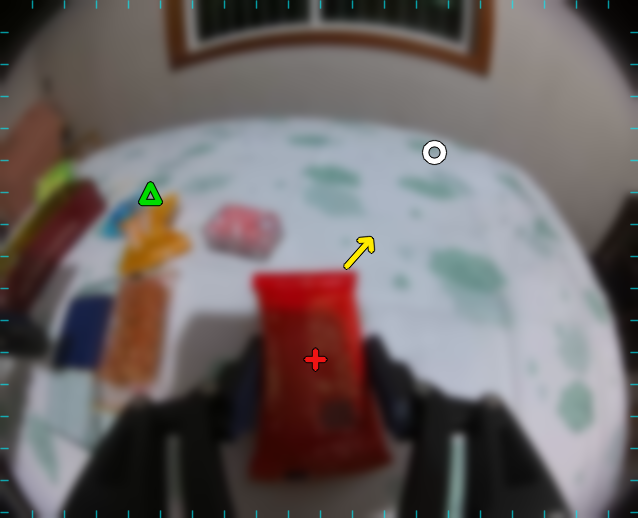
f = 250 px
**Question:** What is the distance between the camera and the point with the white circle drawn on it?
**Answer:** 318 millimetres.

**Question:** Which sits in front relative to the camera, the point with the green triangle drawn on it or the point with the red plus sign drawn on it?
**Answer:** The point with the red plus sign drawn on it.

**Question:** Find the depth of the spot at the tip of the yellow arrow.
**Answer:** 182 millimetres.

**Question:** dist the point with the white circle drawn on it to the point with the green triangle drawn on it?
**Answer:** 412 millimetres.

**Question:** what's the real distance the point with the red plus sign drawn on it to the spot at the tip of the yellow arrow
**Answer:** 108 millimetres.

